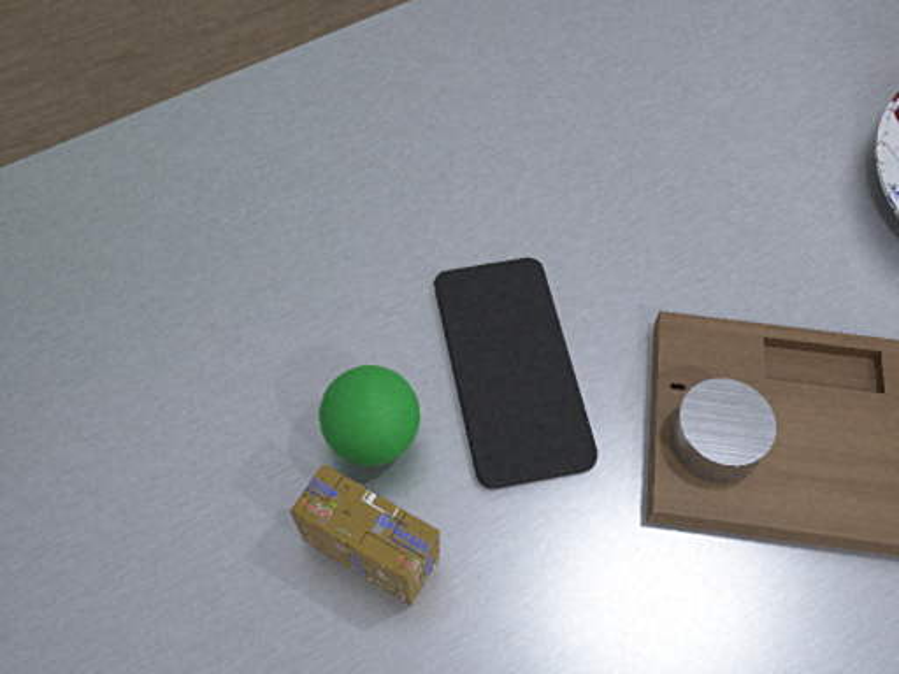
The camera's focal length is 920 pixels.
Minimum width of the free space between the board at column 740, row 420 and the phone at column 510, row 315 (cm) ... 3
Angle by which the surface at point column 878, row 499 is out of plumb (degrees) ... 90
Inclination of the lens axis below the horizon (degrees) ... 61
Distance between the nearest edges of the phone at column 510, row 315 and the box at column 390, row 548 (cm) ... 5
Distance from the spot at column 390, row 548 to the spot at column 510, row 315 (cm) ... 18
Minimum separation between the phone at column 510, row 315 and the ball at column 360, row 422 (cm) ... 3
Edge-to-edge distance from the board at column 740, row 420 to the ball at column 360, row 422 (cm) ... 13
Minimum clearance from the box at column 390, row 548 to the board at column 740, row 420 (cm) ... 12
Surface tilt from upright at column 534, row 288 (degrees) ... 90
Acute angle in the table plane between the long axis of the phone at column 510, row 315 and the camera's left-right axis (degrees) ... 79
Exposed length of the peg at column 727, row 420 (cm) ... 3
